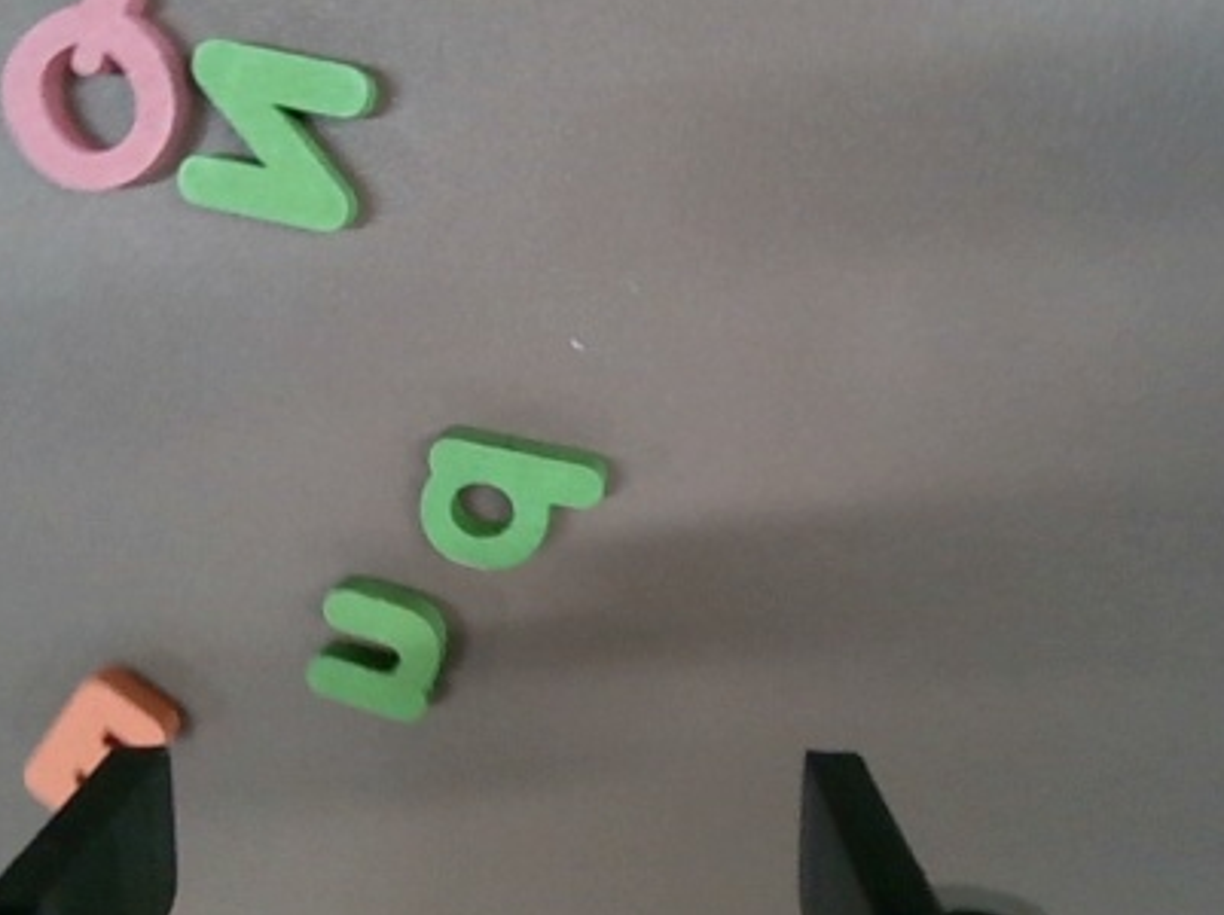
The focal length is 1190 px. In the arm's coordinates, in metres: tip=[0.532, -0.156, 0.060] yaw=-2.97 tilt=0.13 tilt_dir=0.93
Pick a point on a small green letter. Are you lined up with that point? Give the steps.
Small green letter: pixel (538, 474)
Going straight down, the gripper lands at: (541, 632)
Gap right in the image ≈ 0.001 m
Gap up in the image ≈ 0.034 m
Image right, in the arm's axes = (cos(yaw), sin(yaw)) = (cos(-2.97), sin(-2.97)) = (-0.985, -0.171)
Image up, in the arm's axes = (-sin(yaw), cos(yaw)) = (0.171, -0.985)
Move = gap right * image right + gap up * image up = 0.001 * (-0.985, -0.171) + 0.034 * (0.171, -0.985) = (0.005, -0.034) m
Goal = tip + move = (0.532, -0.156) + (0.005, -0.034) = (0.537, -0.190) m
Length of the move = sqrt(0.005^2 + (-0.034)^2) = 0.034 m
Lined up (within 0.02 m)? 0.034 >= 0.02, so no
